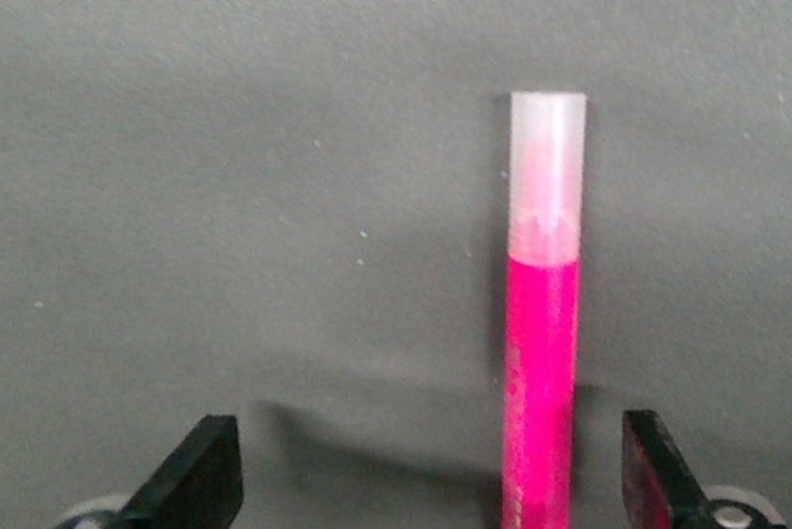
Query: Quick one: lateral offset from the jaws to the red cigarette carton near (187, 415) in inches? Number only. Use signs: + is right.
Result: Not in view
